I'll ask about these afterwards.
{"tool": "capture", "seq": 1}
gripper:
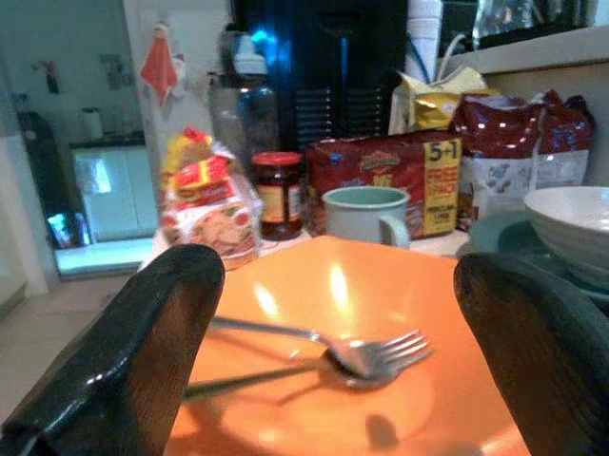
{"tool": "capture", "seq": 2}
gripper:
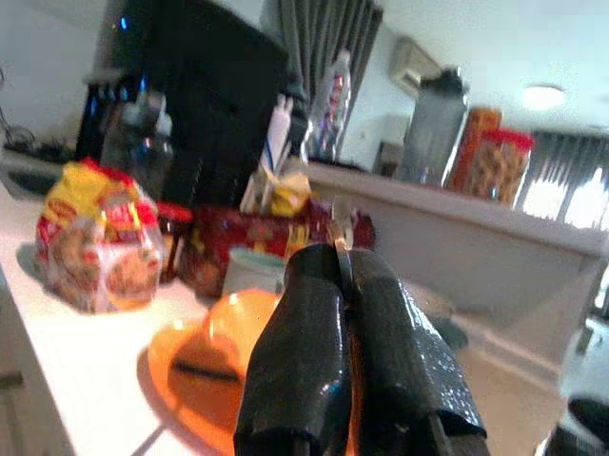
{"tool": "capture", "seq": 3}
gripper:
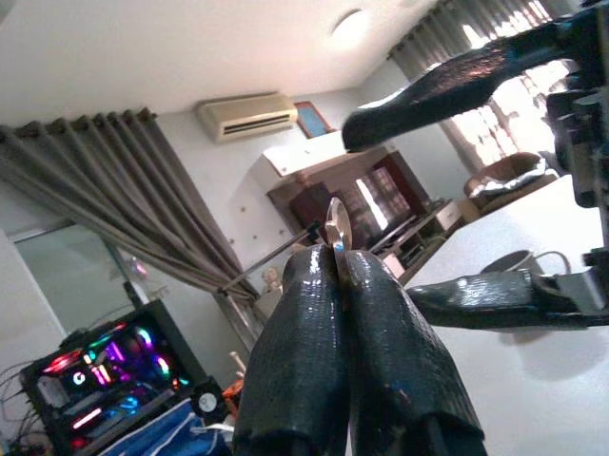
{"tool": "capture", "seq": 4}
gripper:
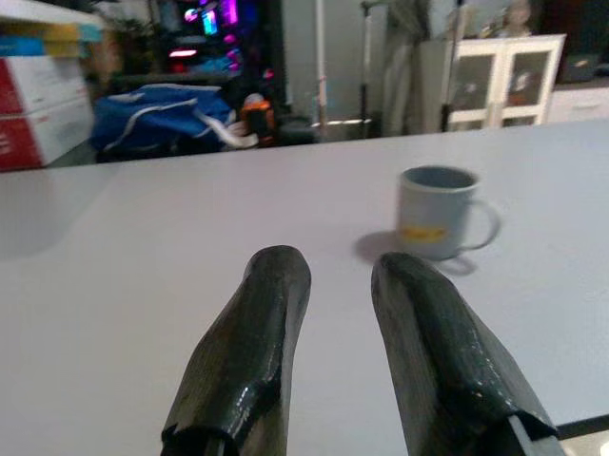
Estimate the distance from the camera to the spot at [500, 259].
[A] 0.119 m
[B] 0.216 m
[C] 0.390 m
C
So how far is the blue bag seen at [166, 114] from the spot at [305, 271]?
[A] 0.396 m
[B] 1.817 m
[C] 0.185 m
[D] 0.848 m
D
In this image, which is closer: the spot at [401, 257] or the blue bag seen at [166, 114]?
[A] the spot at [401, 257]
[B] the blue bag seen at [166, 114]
A
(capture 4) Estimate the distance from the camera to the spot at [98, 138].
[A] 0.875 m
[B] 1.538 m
A
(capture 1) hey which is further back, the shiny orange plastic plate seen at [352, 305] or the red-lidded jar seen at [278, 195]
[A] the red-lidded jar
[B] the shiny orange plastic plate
A
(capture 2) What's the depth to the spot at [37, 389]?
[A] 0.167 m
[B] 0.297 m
B
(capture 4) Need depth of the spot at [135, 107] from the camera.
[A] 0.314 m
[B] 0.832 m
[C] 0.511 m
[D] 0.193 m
B
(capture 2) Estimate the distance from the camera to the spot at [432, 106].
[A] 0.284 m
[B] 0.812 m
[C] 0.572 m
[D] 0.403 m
B
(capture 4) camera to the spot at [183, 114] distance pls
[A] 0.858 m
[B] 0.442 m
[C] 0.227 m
A
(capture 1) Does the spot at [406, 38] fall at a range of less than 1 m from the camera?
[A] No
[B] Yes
B
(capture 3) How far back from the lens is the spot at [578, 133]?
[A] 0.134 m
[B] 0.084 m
A
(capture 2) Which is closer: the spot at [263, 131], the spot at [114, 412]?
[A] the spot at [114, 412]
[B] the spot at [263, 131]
A
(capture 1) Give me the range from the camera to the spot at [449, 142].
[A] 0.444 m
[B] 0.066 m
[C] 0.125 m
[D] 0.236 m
A
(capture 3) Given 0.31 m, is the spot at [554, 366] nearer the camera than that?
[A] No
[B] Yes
A
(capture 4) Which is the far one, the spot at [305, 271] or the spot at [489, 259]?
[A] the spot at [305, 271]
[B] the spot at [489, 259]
B
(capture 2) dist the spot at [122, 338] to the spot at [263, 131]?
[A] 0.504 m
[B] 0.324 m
A
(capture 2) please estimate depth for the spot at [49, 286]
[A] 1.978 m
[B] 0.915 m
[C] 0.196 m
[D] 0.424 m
D
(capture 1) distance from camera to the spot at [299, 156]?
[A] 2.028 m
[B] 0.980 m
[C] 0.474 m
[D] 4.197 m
C
